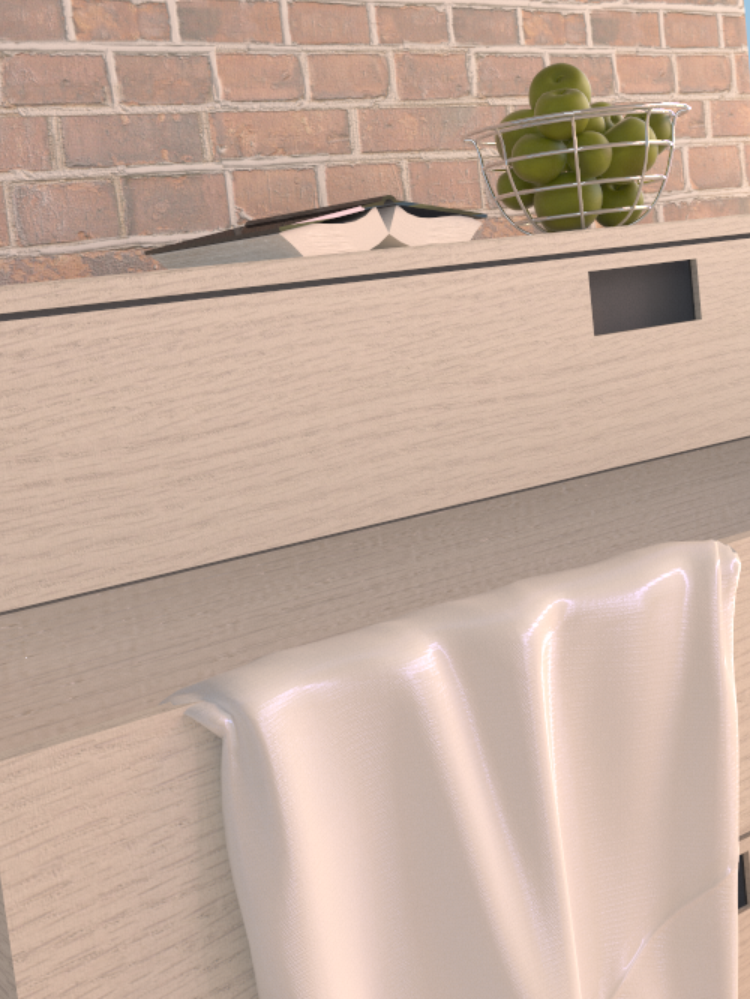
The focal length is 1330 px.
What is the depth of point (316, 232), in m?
0.95
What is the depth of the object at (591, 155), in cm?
113.4
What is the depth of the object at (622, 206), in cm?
119.8
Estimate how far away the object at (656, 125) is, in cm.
118.7
